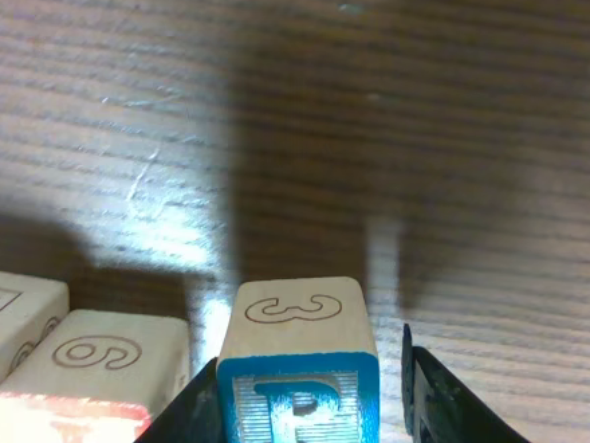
Question: With left and right reversed by mistake, which of the cube at pixel (101, 377) or the block at pixel (297, 371) would be picked as 'the one on the right'?
Answer: the cube

Question: If the image were flipped top to bottom before planning, on which side, right or left, would the cube at pixel (101, 377) appear?
Answer: left

